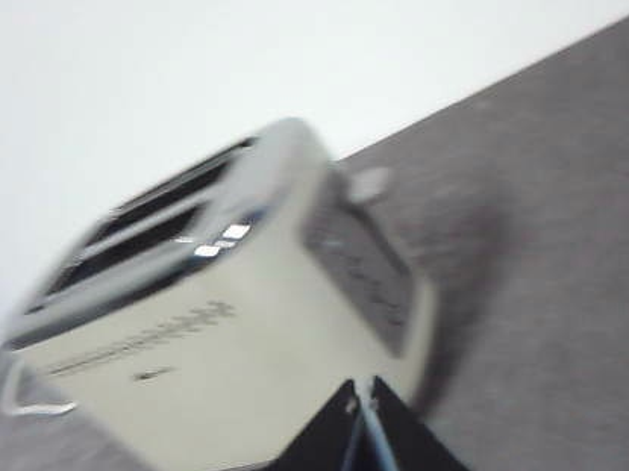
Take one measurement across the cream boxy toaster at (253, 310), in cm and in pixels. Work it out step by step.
Actual span ~ 24.2 cm
Opposite edges: (103, 427), (373, 217)
Span in the image = sqrt((373 - 103)**2 + (427 - 217)**2) = 342 px
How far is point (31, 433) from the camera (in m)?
0.788
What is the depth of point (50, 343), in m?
0.427
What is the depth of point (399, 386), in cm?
42.2
